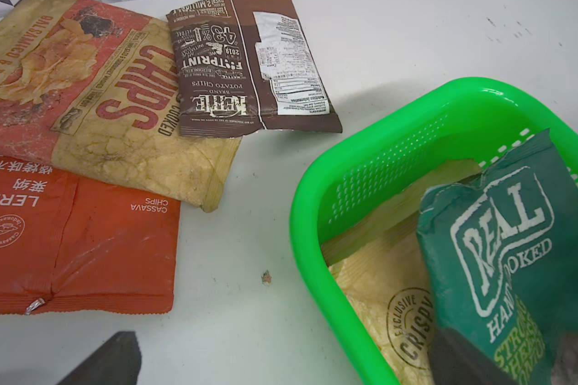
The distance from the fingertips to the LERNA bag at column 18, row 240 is two hundred thirty-one millimetres.
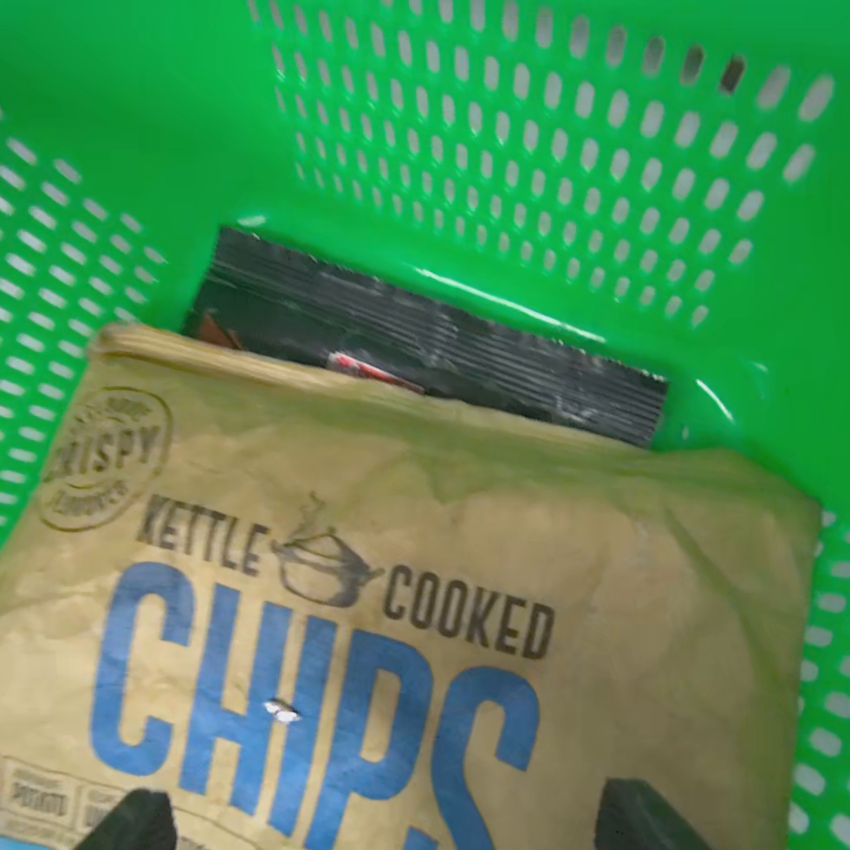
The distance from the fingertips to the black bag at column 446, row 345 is one hundred thirty-six millimetres.
